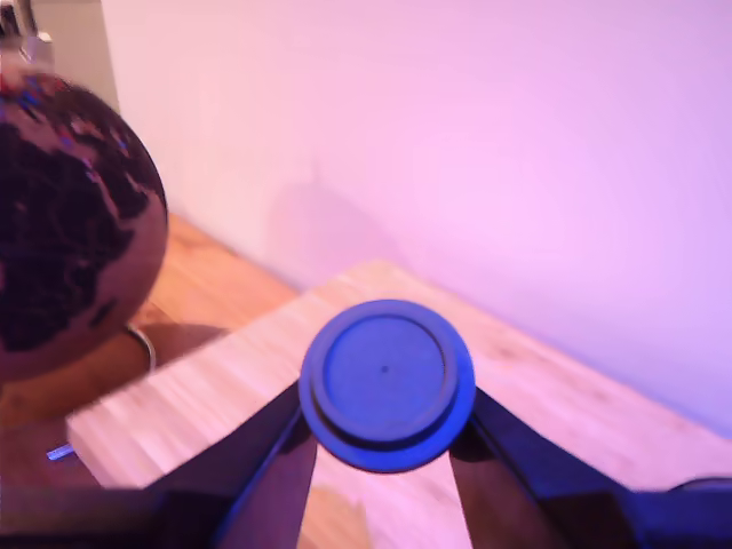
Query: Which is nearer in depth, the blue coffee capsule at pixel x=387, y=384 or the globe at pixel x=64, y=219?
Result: the blue coffee capsule
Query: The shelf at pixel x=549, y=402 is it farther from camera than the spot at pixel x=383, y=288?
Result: no
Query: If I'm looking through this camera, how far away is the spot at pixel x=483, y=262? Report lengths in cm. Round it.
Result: approx. 47 cm
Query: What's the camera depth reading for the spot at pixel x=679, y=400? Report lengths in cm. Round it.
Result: approx. 40 cm
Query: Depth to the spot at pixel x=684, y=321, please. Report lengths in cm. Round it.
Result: approx. 38 cm
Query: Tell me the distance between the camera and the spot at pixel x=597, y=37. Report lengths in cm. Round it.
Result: approx. 34 cm
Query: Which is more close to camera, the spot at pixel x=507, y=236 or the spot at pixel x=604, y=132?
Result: the spot at pixel x=604, y=132
